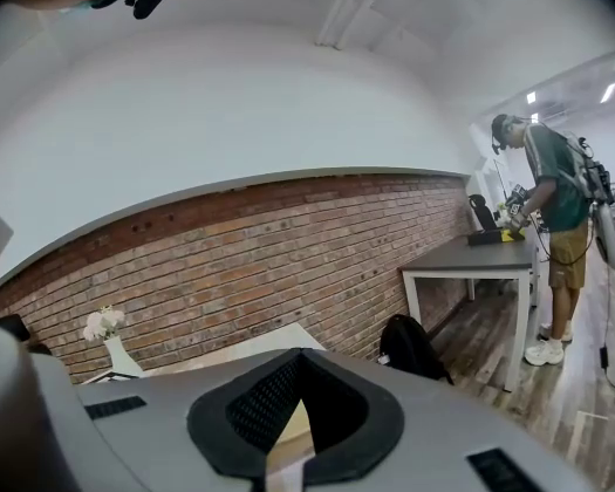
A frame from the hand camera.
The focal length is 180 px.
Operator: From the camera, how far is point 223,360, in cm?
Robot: 51.3 cm
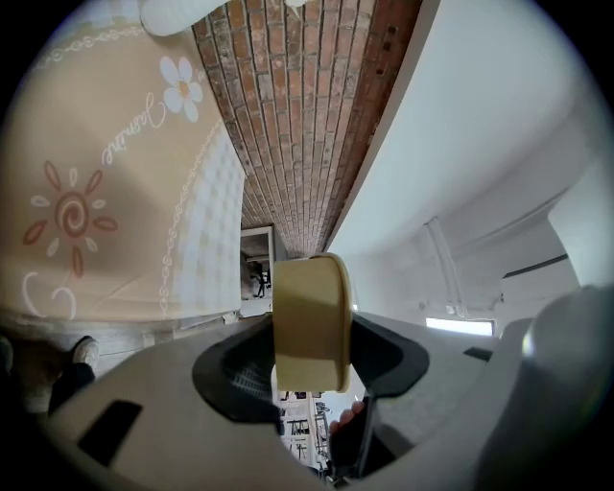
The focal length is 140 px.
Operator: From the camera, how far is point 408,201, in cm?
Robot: 116.2 cm
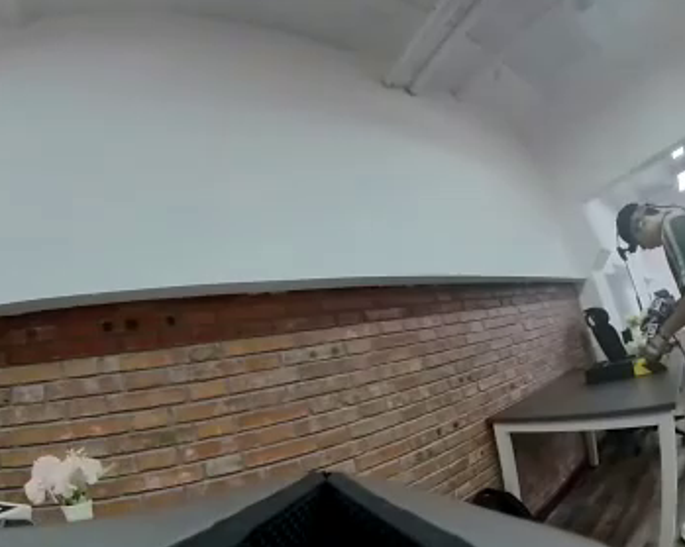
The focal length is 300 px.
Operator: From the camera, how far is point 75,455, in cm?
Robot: 35.2 cm
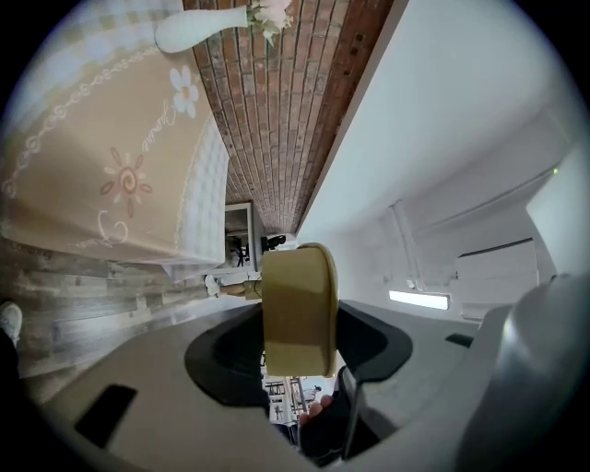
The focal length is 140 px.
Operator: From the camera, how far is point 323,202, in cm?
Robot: 160.5 cm
